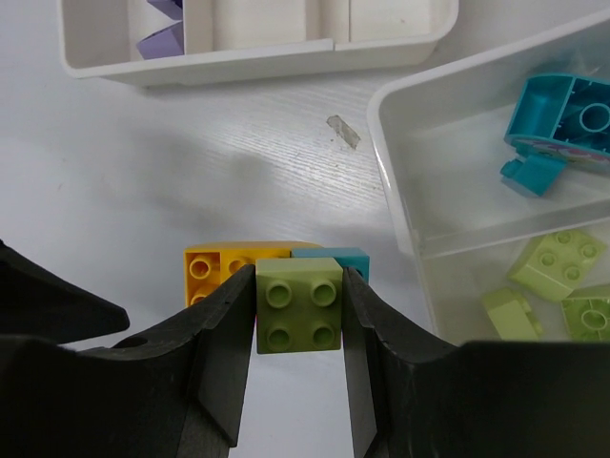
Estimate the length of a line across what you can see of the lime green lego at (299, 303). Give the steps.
Real size ≈ 3.4 cm
Endpoints: (299, 257), (300, 351)
Apparent size = √((300 - 299)² + (351 - 257)²) = 94 px
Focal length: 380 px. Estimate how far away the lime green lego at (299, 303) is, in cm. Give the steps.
Distance = focal length · real size / apparent size = 380 · 3.4 / 94 = 13.7 cm
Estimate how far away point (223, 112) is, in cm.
30.2
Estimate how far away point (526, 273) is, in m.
0.234
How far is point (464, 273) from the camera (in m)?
0.264
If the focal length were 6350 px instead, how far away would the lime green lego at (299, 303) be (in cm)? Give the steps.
Distance = focal length · real size / apparent size = 6350 · 3.4 / 94 = 229.7 cm
